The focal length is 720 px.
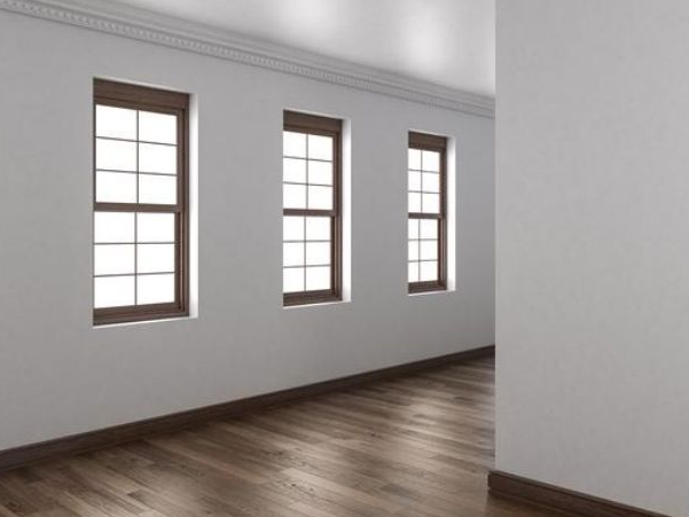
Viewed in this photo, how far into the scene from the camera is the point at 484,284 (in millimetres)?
8265

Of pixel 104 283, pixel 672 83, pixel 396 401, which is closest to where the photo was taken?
pixel 672 83

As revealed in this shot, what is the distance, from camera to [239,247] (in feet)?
18.6

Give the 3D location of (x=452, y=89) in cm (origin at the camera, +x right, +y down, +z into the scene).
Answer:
(111, -175, 745)

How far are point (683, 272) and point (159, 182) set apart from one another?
3547 mm

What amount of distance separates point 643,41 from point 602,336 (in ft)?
4.76

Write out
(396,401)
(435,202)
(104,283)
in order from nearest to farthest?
1. (104,283)
2. (396,401)
3. (435,202)

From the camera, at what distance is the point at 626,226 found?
11.7 ft

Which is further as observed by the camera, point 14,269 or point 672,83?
point 14,269

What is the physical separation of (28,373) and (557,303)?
318 cm

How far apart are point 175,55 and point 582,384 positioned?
352 cm

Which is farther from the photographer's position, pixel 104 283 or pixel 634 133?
pixel 104 283

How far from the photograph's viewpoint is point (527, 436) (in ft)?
13.0

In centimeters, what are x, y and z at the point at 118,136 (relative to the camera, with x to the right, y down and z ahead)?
(-160, -86, 504)

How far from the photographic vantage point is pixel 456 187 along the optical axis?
7828 mm

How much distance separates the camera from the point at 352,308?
21.7 feet

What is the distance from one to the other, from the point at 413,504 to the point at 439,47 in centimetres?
357

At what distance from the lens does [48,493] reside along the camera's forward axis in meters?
3.96

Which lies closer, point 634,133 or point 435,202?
point 634,133

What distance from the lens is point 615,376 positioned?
3631mm

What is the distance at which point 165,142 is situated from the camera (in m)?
5.30

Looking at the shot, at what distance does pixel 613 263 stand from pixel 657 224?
287mm

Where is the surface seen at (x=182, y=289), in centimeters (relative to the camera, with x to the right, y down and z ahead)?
(-122, 23, 542)
